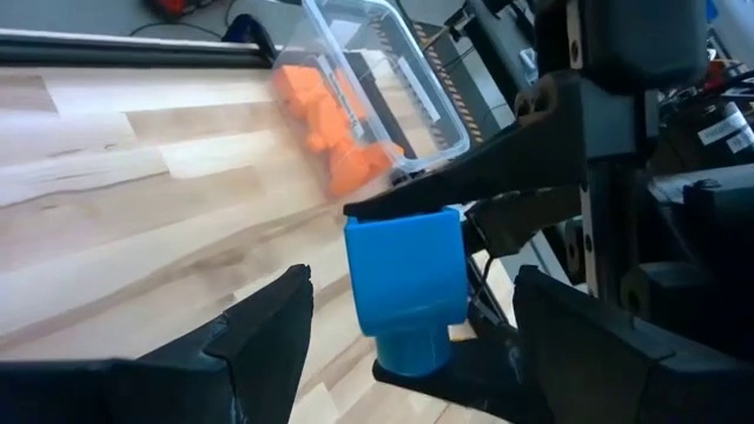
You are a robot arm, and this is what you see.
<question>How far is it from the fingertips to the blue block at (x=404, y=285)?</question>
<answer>0.3in</answer>
